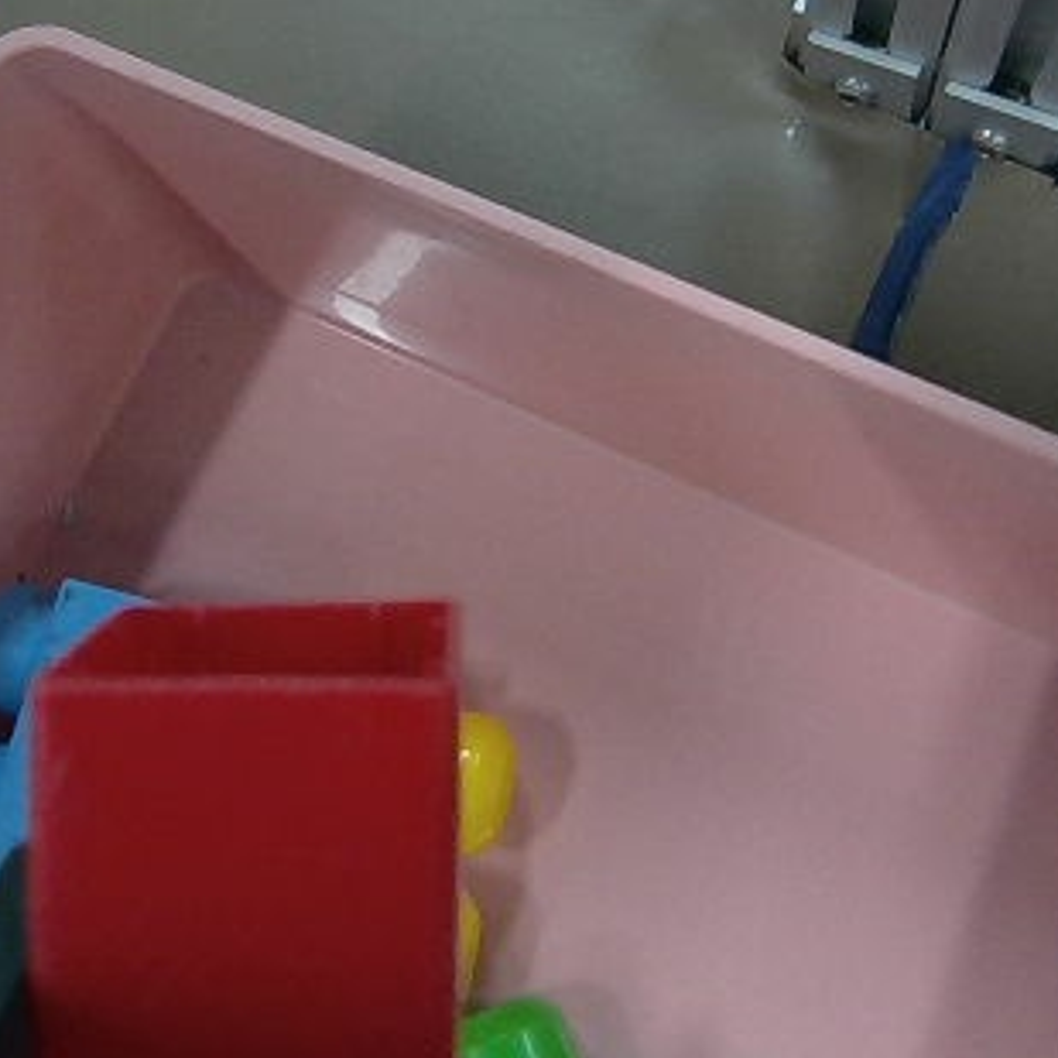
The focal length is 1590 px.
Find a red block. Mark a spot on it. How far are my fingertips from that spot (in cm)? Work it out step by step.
Where the fingertips would meet: pixel (576, 868), depth: about 16.0 cm
Red block: pixel (241, 765), depth: about 12.1 cm
Ahead = object depth - fingertip depth = 12.1 - 16.0 = -3.9 cm
Right of the fingertips: about -2.8 cm
Down from the fingertips: about -2.2 cm
Straight-line distance = sqrt(ahead^2 + right^2 + down^2) = sqrt((-3.9)^2 + (-2.8)^2 + (-2.2)^2) = 5.3 cm
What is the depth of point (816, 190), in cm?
36.3
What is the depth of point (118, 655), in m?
0.14
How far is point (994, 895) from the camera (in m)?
0.31
